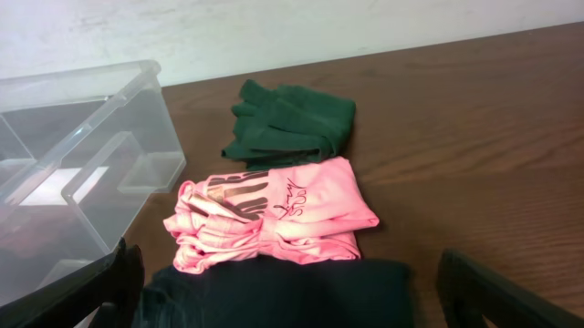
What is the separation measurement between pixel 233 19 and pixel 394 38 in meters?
0.309

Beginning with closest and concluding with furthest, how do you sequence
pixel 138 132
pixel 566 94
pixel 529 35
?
pixel 138 132, pixel 566 94, pixel 529 35

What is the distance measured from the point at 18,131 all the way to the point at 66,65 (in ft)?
1.023

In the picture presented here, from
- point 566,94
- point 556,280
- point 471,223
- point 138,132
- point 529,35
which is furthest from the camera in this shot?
point 529,35

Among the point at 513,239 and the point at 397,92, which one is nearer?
the point at 513,239

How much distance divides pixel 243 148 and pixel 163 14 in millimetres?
403

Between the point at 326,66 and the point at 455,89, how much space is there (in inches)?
9.36

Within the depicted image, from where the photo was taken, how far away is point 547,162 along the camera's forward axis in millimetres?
286

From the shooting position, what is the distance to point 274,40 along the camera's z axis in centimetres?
58.0

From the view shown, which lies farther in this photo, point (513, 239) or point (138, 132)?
point (138, 132)

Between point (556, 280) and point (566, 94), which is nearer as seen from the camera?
point (556, 280)

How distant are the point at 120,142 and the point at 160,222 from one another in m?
0.101

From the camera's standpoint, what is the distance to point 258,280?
23.1cm

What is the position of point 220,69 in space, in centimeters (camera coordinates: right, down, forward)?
(-14.7, -19.8, 62.9)

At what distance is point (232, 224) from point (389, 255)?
13.5 cm

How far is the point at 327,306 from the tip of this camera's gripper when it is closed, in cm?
13.6

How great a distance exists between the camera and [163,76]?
0.655 meters

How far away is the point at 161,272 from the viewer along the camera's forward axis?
0.865 feet

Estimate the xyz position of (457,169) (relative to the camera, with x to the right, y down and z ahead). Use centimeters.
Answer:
(17.3, 0.7, 30.2)

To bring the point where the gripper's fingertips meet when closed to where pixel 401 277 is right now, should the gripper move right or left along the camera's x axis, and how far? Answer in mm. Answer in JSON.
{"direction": "right", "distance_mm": 83}

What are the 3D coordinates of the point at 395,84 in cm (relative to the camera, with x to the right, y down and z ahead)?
(16.6, -12.3, 46.2)

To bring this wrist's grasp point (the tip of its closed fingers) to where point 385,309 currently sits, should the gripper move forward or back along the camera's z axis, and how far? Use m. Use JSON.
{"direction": "forward", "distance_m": 0.107}

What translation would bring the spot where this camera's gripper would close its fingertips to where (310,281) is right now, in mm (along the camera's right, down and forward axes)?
(16, 56, 131)

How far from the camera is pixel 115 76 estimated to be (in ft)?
1.085

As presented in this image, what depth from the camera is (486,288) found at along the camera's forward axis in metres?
0.073

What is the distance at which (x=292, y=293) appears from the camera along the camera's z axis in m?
0.219

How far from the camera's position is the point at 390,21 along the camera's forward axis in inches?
21.22
